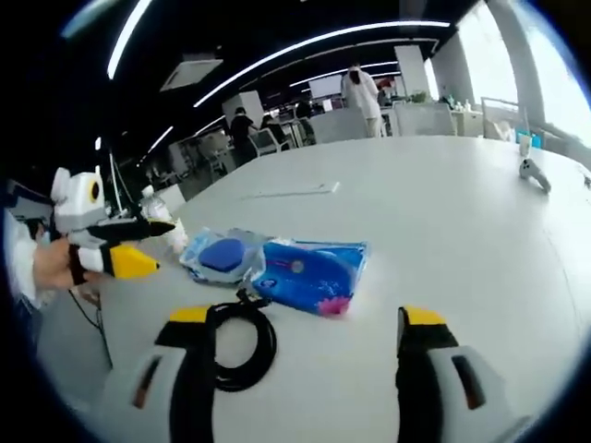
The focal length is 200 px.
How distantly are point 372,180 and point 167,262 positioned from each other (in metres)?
0.535

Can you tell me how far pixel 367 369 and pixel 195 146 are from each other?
6.412 m

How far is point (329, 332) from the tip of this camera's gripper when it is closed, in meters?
0.069

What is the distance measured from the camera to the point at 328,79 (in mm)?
2551

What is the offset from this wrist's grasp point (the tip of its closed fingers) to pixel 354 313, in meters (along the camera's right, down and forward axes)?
(0.041, 0.037, 0.053)

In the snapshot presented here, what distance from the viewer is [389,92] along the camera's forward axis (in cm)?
402.5

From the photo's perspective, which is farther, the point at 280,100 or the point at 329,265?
the point at 280,100

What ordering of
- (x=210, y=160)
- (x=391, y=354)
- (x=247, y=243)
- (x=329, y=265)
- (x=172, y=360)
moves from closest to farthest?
(x=172, y=360) < (x=391, y=354) < (x=329, y=265) < (x=247, y=243) < (x=210, y=160)

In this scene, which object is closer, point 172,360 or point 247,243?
point 172,360

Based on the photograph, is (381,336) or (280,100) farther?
(280,100)

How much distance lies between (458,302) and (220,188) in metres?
0.883

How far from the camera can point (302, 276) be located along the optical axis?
232mm

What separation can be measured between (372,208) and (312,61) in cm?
575.5

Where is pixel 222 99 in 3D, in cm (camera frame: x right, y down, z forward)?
(-262.6, -402.5, 488.0)

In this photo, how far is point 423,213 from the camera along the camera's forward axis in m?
0.277

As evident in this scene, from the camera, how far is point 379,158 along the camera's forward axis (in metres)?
0.561

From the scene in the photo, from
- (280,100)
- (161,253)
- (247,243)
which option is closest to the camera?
(247,243)

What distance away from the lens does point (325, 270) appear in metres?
0.223

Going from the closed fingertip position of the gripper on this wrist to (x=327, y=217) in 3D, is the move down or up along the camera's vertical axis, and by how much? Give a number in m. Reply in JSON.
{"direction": "up", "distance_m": 0.068}

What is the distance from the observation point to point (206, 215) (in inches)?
22.04

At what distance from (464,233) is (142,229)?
464 mm

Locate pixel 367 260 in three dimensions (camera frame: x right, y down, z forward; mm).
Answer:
(81, 47, 237)

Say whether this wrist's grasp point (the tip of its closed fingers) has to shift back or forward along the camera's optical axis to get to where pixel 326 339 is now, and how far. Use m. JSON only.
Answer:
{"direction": "forward", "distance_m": 0.037}

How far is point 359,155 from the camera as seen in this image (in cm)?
62.8

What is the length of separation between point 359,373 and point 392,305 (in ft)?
0.259

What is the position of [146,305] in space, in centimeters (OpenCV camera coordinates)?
(-31.2, 16.0, 26.3)

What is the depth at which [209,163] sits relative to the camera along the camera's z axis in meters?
4.825
